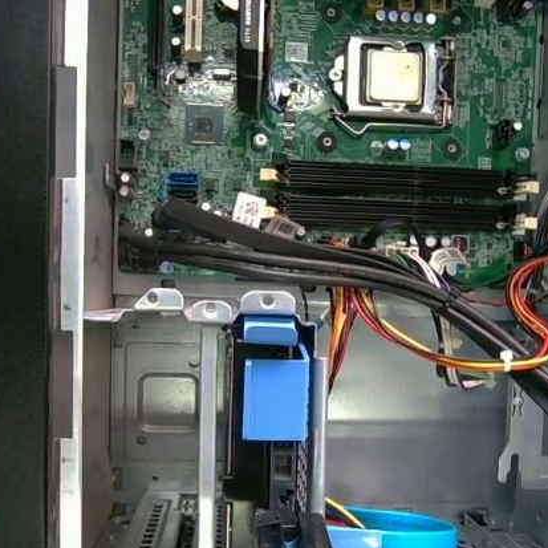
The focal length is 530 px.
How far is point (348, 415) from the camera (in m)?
0.33
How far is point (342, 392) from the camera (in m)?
0.33
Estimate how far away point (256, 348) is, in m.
0.17
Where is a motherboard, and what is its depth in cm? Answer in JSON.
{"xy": [307, 120], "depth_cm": 30.5}
